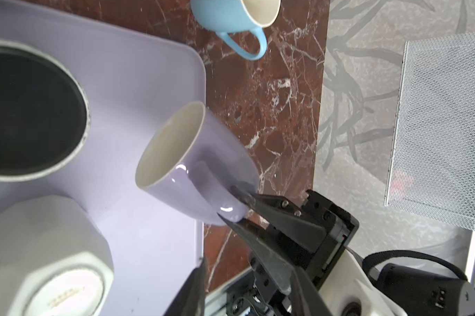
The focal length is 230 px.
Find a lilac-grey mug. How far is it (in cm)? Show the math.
Location: (196, 160)
Edge pixels: (179, 210), (226, 127)
Apparent size = √((226 − 179)² + (210 − 127)²) = 95 px
True size ≈ 7.3 cm
Depth = focal length × true size / apparent size = 230 × 7.3 / 95 = 17.7 cm
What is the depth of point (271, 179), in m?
0.532
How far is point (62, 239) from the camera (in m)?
0.172
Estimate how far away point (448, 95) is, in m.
0.529
